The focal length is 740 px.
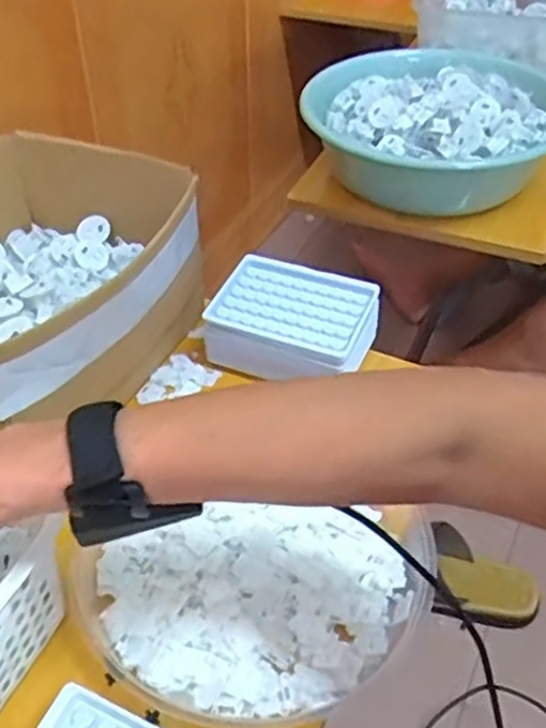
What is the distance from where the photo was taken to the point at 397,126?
2.688 ft

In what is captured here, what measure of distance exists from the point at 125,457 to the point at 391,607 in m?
0.245

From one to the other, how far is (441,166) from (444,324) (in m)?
0.772

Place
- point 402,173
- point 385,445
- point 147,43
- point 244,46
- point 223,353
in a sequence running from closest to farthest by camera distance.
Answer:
point 385,445
point 223,353
point 402,173
point 147,43
point 244,46

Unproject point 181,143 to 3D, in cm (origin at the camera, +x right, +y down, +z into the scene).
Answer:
(-15.5, -37.1, 123.2)

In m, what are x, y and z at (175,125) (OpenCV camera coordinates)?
(-0.161, -0.391, 1.196)

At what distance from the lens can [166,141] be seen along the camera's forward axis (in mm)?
1200

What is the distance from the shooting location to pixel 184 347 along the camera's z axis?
0.698 metres

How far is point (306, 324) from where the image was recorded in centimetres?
63.3

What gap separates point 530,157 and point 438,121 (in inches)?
4.15

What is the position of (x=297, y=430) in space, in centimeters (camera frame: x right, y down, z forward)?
(1.0, 2.9, 32.2)

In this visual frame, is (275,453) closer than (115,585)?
Yes

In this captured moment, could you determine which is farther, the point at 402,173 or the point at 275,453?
the point at 402,173

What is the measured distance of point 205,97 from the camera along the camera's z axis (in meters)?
1.245

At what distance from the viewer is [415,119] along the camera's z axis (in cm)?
81.8

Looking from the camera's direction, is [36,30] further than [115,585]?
Yes

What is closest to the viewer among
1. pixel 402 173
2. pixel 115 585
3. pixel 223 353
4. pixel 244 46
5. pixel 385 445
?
pixel 385 445

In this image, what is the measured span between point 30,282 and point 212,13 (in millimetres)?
739

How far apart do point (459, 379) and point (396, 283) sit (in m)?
1.195

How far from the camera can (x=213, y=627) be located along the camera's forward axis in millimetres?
468

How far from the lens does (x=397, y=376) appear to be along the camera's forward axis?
342 mm

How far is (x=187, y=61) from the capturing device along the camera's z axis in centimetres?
114.1

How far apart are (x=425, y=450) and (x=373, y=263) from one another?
1.236 metres
